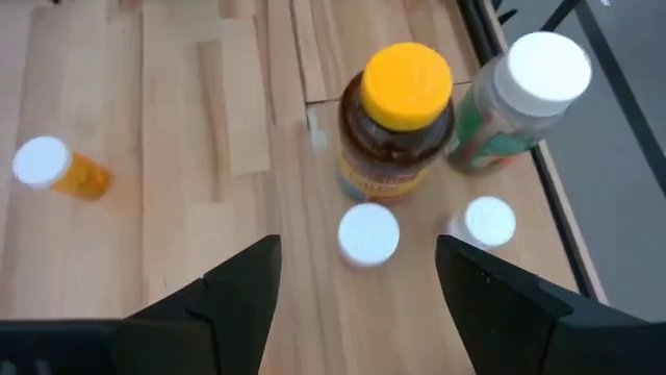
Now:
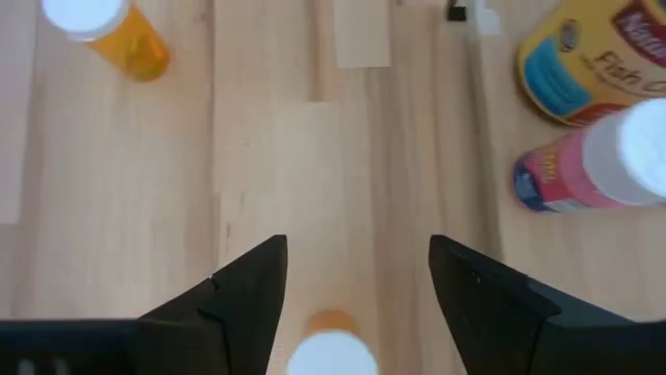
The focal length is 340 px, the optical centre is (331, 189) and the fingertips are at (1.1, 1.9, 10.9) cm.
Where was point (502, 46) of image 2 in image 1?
[328, 156]
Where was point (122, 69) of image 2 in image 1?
[74, 195]
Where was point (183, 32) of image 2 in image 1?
[120, 161]
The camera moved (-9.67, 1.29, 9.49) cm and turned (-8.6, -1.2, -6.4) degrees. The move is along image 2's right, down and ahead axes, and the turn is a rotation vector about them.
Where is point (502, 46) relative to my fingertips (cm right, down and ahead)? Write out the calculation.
Match in image 1: (328, 156)
Lens distortion: small
Corrected for the turn = (328, 156) rotated by (8.6, 1.2, 6.4) degrees = (342, 104)
Parallax in x = 342 - 502 = -160 px
Pixels from centre = 342 - 331 = 11 px
Depth = (focal length × move right - pixels from centre × move ahead) / parallax = (340 × (-9.67) - 11 × 9.49) / (-160) = (-3287.8 - 104.39) / (-160) = -3392.19 / (-160) = 21.2 cm
Right of the camera ≈ 10.8 cm
Down from the camera ≈ -9.1 cm
Offset = (right, down, depth) - fingertips = (10.8, -9.1, 21.2) - (1.1, 1.9, 10.9) = (9.7, -11.0, 10.3) cm
Would the fingertips close on that exact spot? no
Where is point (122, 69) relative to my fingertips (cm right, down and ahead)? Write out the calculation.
Match in image 1: (74, 195)
Lens distortion: small
Corrected for the turn = (74, 195) rotated by (8.6, 1.2, 6.4) degrees = (85, 116)
Parallax in y = 116 - 69 = 47 px
Pixels from centre = 116 - 189 = -73 px
Depth = (focal length × move down - pixels from centre × move ahead) / parallax = (340 × 1.29 - (-73) × 9.49) / 47 = (438.6 - (-692.77)) / 47 = 1131.37 / 47 = 24.1 cm
Right of the camera ≈ -15.1 cm
Down from the camera ≈ -8.6 cm
Offset = (right, down, depth) - fingertips = (-15.1, -8.6, 24.1) - (1.1, 1.9, 10.9) = (-16.2, -10.5, 13.2) cm
Would the fingertips close on that exact spot? no
